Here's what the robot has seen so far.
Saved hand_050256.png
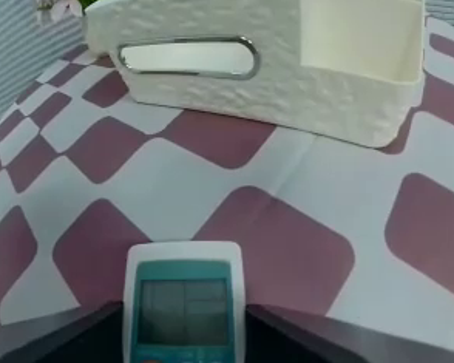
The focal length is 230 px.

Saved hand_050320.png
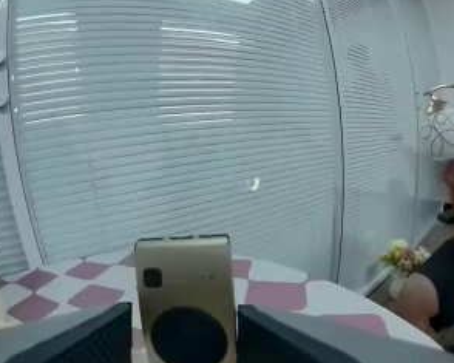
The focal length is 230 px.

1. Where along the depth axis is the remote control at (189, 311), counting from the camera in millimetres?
I'd estimate 97 mm.
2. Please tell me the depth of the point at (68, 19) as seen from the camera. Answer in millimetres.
Somewhere near 396 mm.
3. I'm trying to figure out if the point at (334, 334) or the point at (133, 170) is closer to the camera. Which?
That's the point at (334, 334).
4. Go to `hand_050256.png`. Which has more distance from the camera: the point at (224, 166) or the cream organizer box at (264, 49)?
That's the point at (224, 166).
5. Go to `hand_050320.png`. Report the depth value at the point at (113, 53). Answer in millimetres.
Roughly 462 mm from the viewpoint.
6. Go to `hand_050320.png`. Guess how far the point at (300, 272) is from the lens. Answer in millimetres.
357 mm, roughly.
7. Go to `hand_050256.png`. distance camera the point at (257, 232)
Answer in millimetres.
Estimated at 134 mm.
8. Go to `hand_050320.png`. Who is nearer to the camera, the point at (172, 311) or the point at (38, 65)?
The point at (172, 311), it seems.
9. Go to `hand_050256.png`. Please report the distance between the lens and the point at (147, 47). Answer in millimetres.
Around 160 mm.
